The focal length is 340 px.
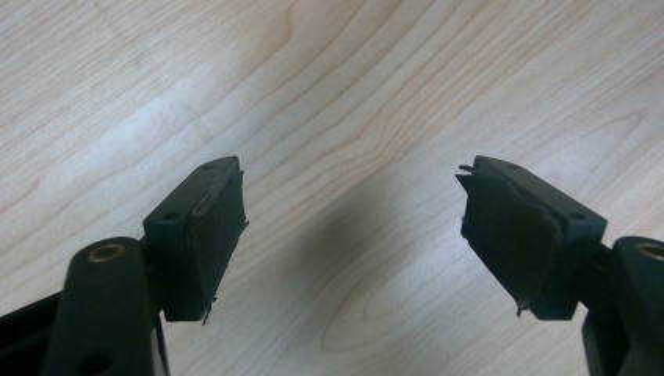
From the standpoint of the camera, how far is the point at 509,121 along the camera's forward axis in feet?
0.494

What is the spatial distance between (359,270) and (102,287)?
0.328ft

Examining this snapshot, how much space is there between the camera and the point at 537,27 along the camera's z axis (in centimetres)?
15.5

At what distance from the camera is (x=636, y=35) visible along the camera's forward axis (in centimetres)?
15.5

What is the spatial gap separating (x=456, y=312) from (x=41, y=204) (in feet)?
0.602

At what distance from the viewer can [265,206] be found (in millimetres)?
146

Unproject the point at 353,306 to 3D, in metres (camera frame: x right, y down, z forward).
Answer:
(0.009, 0.050, 0.143)

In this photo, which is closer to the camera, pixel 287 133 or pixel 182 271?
pixel 182 271

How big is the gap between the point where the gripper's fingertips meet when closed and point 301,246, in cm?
5.1

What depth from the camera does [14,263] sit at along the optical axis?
5.63 inches

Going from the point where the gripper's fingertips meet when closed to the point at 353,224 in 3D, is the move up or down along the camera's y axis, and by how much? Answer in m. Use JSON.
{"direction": "down", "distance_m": 0.020}

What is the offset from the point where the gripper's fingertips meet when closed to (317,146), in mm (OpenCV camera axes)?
(-11, -14, 41)

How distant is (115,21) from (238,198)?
116mm

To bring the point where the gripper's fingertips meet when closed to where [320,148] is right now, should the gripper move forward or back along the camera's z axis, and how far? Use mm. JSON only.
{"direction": "forward", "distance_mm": 41}

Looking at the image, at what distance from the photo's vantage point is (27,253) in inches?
5.65

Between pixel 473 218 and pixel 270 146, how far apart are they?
8.8 cm

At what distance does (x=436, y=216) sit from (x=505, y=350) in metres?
0.063

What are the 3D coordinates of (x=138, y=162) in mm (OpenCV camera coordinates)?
(-84, -11, 147)

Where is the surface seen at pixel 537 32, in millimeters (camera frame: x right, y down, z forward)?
(94, -72, 155)

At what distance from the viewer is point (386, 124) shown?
15.0cm

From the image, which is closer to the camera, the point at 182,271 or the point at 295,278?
the point at 182,271

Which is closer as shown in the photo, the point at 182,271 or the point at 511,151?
the point at 182,271

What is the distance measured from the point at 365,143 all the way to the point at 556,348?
11.9 centimetres

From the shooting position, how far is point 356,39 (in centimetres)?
15.3

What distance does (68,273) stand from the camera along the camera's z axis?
6.4 centimetres
